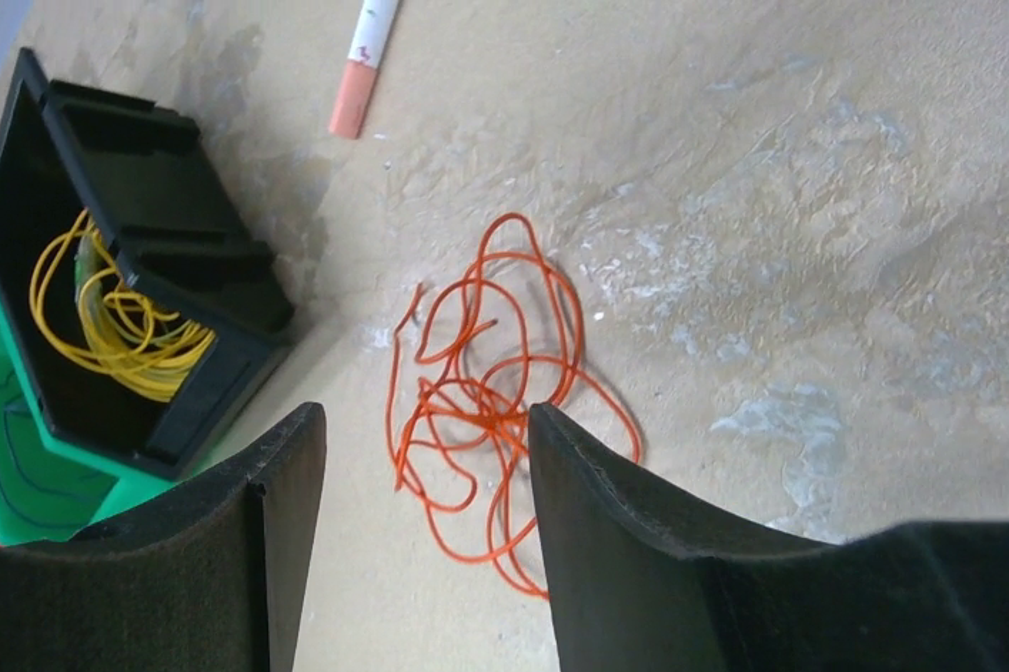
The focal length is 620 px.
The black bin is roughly 134 millimetres across.
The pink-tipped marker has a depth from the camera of 255 millimetres.
